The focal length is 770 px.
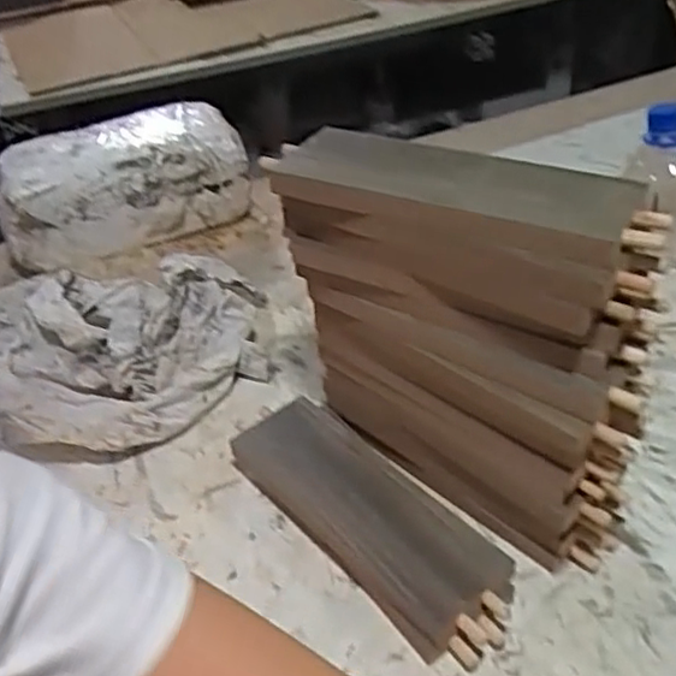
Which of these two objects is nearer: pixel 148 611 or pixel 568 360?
pixel 148 611

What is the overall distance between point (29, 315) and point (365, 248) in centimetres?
33.2

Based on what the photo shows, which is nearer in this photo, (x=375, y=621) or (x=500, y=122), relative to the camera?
(x=375, y=621)

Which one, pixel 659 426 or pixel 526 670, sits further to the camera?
pixel 659 426

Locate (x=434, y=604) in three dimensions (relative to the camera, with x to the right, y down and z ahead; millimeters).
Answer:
(54, 150, 429)

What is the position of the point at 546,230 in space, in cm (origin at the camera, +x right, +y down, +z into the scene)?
(10.3, -5.3, 37.8)

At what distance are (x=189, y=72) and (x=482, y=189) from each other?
127.7cm

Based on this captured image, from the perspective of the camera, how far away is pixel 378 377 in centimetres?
51.8

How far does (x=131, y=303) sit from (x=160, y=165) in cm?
25.9

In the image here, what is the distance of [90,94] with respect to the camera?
1.510 metres

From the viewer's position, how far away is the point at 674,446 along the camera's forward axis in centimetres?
53.8

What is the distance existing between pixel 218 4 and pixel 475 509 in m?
1.822

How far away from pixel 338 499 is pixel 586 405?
18.0cm

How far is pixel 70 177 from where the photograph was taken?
804 millimetres

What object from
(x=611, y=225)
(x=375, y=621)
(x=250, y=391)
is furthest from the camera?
(x=250, y=391)

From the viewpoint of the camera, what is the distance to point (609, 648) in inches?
16.99

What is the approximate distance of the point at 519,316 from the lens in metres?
0.408

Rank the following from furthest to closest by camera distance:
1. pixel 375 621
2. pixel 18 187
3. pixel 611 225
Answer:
pixel 18 187 → pixel 375 621 → pixel 611 225

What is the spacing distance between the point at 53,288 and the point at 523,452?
418 millimetres

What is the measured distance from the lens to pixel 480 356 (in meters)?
0.441

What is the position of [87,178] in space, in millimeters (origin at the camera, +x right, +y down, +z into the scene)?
(-258, -164, 805)

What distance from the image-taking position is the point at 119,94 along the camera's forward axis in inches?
59.29

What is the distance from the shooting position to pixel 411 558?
0.455 metres
